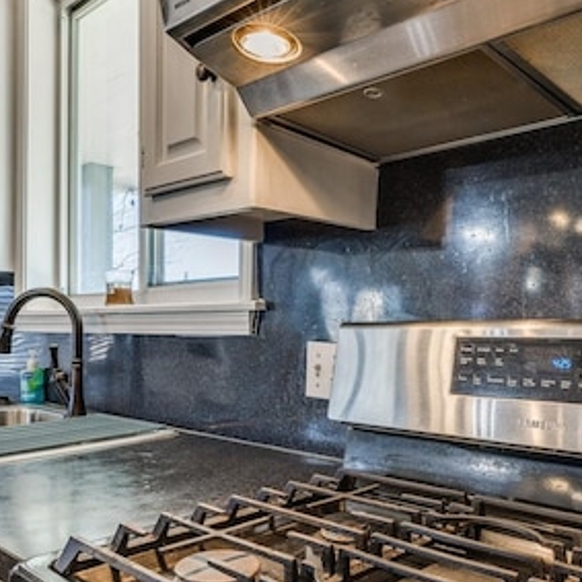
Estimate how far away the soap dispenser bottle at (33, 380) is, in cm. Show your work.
Edge pixels: (33, 351), (33, 404)
Physical span ~ 16.8 cm
Span in pixels = 404 - 351 = 53 px
Focal length ~ 650 px
Depth = focal length * physical span / span in pixels = 650 * 16.8 / 53 = 206.0 cm
